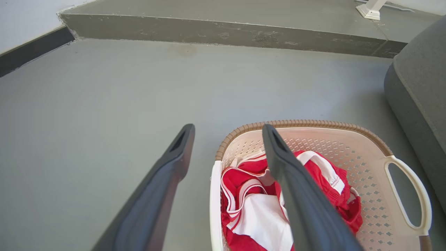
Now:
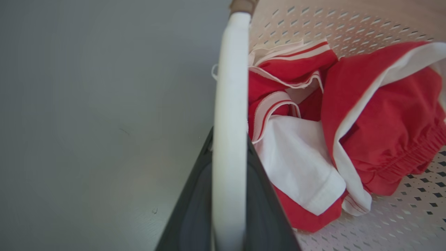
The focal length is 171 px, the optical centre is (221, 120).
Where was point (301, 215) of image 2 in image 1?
out of view
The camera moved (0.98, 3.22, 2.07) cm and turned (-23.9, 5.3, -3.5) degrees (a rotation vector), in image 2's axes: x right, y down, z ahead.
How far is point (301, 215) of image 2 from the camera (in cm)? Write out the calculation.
In image 1: out of view, so can't triangulate
Depth by eye ≈ 15.9 cm
